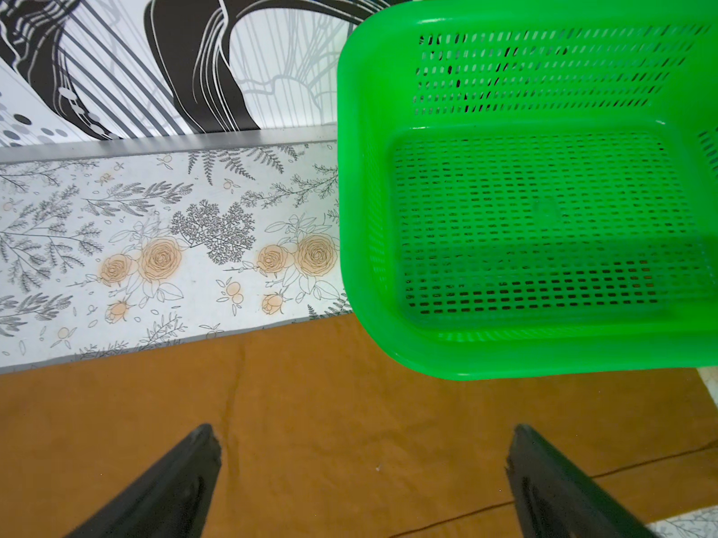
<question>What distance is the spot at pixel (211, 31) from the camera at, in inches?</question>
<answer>10.2 in</answer>
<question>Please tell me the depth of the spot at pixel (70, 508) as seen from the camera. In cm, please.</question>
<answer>23.1 cm</answer>
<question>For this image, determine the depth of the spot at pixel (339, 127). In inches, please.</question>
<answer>8.2 in</answer>
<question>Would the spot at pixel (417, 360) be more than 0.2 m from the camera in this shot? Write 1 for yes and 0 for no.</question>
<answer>0</answer>
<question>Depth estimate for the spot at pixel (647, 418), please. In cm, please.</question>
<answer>23.8 cm</answer>
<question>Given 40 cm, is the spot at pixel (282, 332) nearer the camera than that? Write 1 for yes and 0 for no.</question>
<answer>1</answer>
